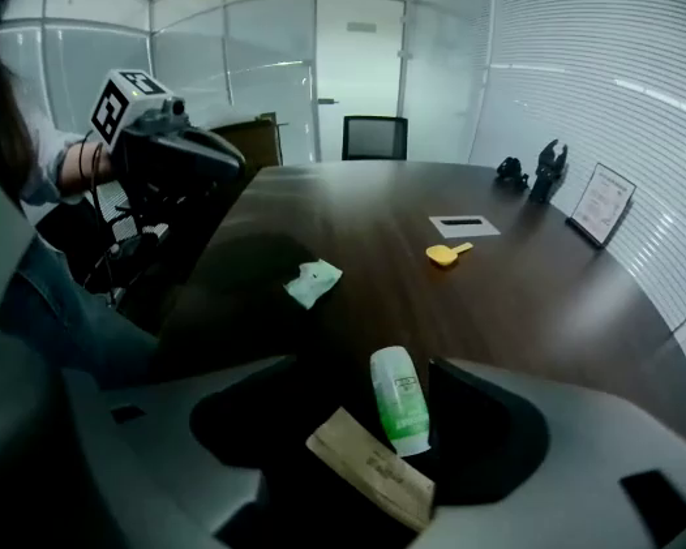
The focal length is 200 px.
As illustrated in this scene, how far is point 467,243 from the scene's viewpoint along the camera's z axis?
356 millimetres

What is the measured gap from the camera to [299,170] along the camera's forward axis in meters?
0.678

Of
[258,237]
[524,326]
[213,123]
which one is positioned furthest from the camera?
[213,123]

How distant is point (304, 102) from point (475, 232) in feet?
7.322

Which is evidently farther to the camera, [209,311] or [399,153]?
[399,153]

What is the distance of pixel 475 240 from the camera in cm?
36.5

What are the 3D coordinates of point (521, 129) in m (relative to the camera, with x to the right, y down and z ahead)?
(0.809, -0.661, 0.562)

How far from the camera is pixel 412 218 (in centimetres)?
42.6

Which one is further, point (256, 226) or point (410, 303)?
point (256, 226)

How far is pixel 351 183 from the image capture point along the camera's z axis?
1.893 feet

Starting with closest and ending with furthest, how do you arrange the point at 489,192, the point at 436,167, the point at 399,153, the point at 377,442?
1. the point at 377,442
2. the point at 489,192
3. the point at 436,167
4. the point at 399,153

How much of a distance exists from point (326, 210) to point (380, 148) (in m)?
1.073

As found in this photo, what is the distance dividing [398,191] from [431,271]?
0.330 meters

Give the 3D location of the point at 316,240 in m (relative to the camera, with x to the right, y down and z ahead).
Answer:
(-0.052, -0.065, 0.375)

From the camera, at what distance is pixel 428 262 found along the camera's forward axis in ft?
1.067

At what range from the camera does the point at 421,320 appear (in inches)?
9.83

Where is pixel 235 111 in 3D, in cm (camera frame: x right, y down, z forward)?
(-117.5, -169.6, 157.7)

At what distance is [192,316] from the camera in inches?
10.25

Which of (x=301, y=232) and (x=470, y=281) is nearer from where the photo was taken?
(x=470, y=281)

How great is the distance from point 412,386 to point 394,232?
0.992 ft

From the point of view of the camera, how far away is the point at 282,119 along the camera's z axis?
5.642ft

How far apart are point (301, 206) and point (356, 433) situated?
46.2 centimetres

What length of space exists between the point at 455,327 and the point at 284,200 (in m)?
0.490
